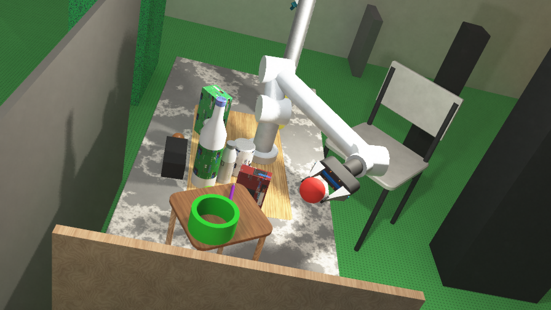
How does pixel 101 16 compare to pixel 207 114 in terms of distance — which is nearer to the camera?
pixel 101 16

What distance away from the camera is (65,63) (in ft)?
4.086

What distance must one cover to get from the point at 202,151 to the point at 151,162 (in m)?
0.214

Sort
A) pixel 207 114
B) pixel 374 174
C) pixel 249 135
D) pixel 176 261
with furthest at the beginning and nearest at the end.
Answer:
pixel 249 135
pixel 207 114
pixel 374 174
pixel 176 261

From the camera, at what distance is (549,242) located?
7.844ft

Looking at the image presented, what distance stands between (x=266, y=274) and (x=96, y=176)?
1268 mm

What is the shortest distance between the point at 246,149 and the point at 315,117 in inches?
9.29

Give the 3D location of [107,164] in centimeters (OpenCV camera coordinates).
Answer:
(-70.9, 4.0, 209.6)

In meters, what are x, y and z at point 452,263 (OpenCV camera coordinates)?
(0.900, 0.553, 2.533)

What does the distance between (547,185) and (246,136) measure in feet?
4.488

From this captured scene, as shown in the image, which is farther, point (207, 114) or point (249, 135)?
point (249, 135)

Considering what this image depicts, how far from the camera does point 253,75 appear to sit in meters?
2.229

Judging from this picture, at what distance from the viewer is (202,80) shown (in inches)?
81.47

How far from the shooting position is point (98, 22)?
146.7 cm

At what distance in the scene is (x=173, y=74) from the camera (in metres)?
2.052

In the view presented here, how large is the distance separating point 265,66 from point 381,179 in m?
1.039

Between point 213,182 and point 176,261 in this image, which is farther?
point 213,182

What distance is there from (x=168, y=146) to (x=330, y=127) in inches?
19.96

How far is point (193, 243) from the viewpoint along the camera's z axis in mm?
964

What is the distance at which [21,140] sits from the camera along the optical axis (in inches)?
41.68

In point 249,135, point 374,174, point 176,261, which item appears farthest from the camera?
point 249,135

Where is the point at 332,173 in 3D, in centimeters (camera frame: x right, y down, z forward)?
(15.1, 5.0, 132.4)

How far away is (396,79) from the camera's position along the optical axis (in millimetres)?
2617
